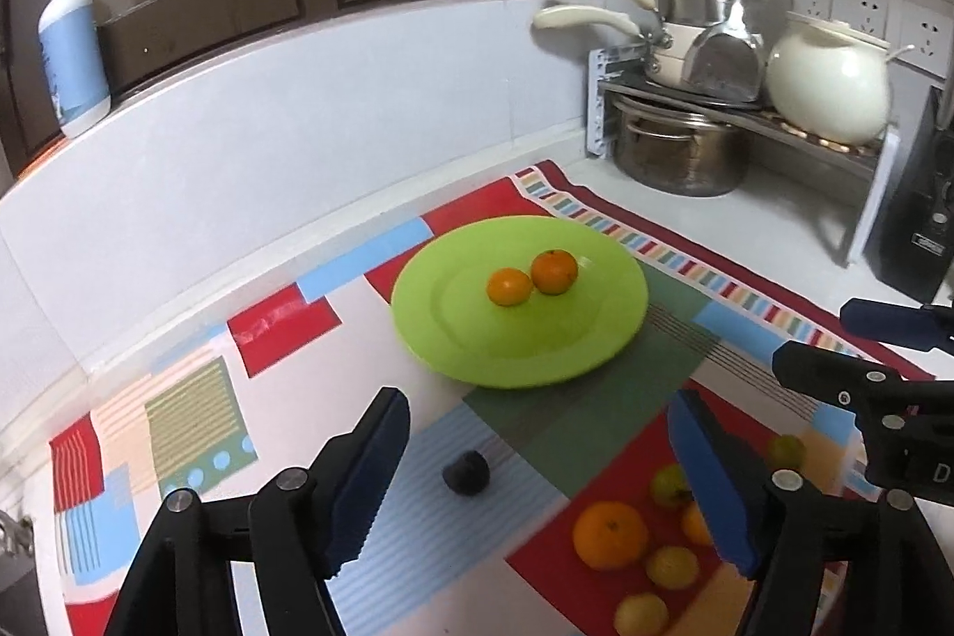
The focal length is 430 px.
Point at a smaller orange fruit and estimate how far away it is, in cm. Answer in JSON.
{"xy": [507, 285], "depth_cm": 35.5}
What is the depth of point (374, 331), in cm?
35.5
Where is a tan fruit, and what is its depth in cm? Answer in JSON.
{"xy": [642, 616], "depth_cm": 16.1}
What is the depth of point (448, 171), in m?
0.483
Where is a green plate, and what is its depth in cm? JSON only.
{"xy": [472, 339], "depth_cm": 33.9}
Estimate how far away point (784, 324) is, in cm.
34.4
